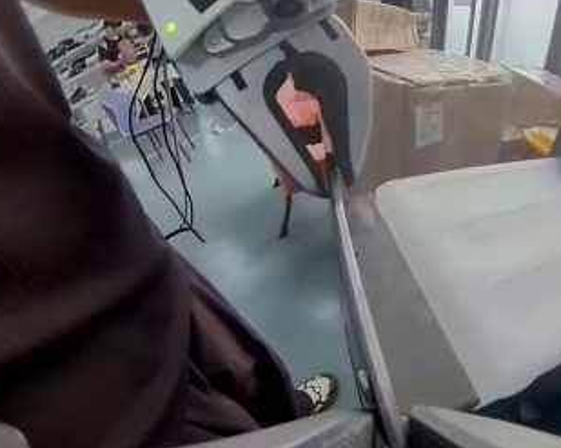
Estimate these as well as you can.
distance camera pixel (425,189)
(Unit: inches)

7.4 inches.

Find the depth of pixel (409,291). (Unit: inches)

5.2 inches.

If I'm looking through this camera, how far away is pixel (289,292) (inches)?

45.9 inches.

